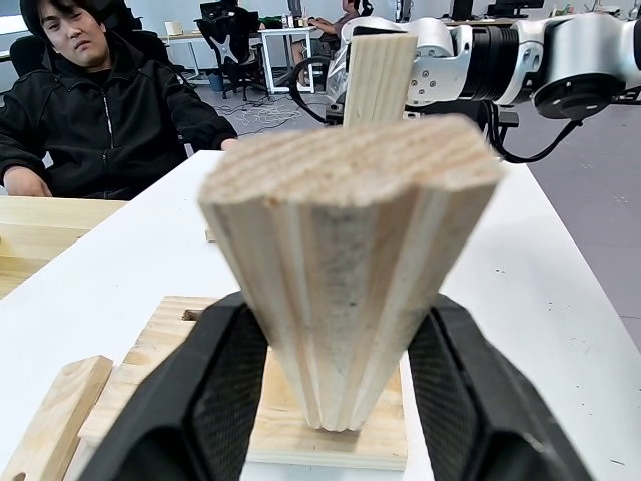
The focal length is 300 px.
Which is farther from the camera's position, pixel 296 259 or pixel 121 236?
pixel 121 236

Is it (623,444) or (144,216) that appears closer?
(623,444)

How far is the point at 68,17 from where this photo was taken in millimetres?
803

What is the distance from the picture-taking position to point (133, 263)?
1.283 feet

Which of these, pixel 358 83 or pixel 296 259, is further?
pixel 358 83

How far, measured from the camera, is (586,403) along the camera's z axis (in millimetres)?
240

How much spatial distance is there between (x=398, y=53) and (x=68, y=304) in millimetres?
411

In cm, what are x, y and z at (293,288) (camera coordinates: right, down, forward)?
(-0.8, 0.5, 6.2)

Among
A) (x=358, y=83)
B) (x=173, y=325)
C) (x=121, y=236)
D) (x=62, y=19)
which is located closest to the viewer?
(x=358, y=83)

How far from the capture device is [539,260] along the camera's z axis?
1.218 ft

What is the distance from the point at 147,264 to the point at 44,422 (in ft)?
0.666

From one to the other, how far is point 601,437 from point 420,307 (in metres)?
0.263

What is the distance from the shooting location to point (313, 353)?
8.2 cm

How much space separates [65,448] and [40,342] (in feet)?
0.490

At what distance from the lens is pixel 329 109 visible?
272mm

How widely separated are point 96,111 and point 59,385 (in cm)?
99.4

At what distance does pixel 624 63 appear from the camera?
23.4 cm

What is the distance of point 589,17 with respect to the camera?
0.782ft

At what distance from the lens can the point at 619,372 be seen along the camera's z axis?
0.258m

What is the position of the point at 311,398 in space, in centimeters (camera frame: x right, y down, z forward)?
(-0.7, 5.1, 11.6)

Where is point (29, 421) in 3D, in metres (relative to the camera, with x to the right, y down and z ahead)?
(-0.248, 0.129, 0.245)

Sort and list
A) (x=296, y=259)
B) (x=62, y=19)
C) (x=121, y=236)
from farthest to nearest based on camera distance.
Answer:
(x=62, y=19) > (x=121, y=236) > (x=296, y=259)

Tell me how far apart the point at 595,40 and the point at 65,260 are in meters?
0.612
